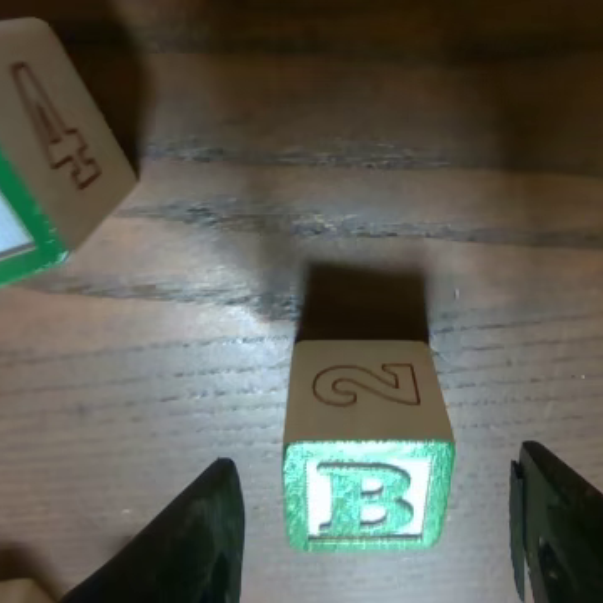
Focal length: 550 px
The pale block located at column 367, row 427 is roughly 0.03 metres across.
The range from the camera to the pale block located at column 367, row 427 is 0.10 metres.
